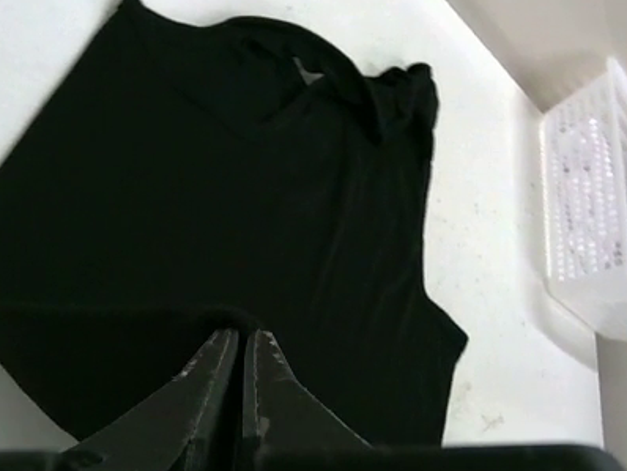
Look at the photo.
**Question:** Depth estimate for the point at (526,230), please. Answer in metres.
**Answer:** 0.76 metres

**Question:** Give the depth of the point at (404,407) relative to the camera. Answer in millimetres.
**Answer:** 496 millimetres

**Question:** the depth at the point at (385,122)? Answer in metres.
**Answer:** 0.53 metres

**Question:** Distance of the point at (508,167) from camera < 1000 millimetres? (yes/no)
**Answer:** yes

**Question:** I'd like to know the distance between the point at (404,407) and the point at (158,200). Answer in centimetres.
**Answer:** 27 centimetres

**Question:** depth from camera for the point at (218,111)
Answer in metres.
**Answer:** 0.41 metres

